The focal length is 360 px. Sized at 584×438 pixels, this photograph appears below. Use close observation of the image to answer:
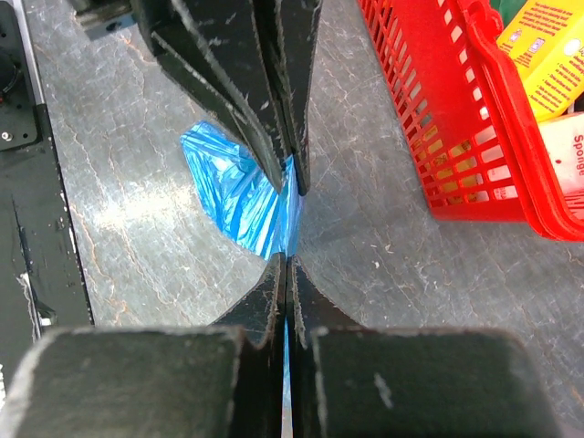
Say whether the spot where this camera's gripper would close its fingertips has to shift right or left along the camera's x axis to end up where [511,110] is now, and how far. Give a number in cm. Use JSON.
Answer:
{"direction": "right", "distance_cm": 13.6}

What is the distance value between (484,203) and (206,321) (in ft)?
1.074

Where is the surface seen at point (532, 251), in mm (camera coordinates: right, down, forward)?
(305, 39, 447)

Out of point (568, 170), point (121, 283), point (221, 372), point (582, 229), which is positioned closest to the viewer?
point (221, 372)

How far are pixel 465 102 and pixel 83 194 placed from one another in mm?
438

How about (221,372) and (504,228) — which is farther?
(504,228)

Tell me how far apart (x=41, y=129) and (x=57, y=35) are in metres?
0.131

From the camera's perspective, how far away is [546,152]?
21.0cm

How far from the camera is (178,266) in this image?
439 mm

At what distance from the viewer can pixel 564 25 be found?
30.6 centimetres

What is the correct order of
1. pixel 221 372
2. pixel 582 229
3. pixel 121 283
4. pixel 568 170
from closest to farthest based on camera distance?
1. pixel 221 372
2. pixel 582 229
3. pixel 568 170
4. pixel 121 283

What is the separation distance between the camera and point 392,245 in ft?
1.461

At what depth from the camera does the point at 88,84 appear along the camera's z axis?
465 millimetres

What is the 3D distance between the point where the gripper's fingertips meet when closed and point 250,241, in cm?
29.1

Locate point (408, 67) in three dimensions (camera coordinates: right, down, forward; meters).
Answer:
(0.123, -0.159, 0.370)

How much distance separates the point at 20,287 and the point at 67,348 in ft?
1.671

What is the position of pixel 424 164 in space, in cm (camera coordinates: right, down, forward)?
(15.9, -6.6, 42.2)

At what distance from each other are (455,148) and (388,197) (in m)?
0.135

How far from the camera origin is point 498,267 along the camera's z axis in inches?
17.48

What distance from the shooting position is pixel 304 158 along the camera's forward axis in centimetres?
14.4

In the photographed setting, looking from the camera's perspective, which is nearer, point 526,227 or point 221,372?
point 221,372

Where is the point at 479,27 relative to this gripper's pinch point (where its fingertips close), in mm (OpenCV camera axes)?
(120, -137, 70)

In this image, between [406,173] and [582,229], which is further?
[406,173]

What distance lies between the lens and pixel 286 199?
149 mm

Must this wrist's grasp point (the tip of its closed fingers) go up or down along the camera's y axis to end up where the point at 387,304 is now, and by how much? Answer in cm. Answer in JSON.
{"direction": "down", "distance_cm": 8.5}

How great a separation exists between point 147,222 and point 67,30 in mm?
283

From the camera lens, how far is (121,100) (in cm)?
46.2
